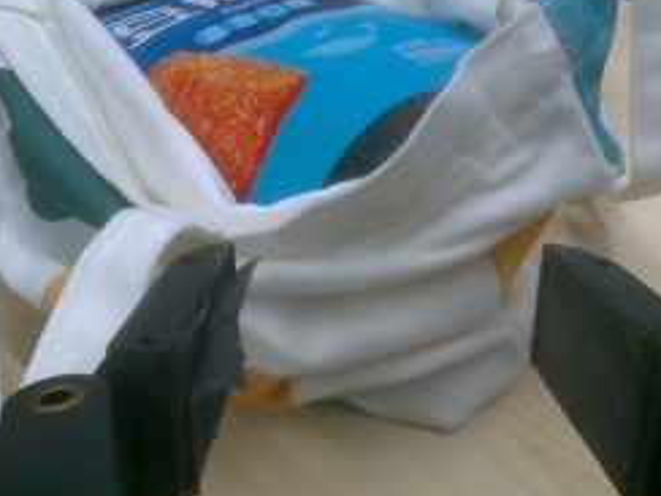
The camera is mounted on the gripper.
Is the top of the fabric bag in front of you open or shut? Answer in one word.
Open
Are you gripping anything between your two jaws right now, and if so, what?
No, nothing is gripped
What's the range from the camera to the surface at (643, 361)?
About 0.073 m from the camera.
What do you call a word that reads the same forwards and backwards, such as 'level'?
A palindrome
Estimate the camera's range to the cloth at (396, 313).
It's about 0.176 m away.
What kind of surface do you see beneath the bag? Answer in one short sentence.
The bag is on a pale, wood-look surface.
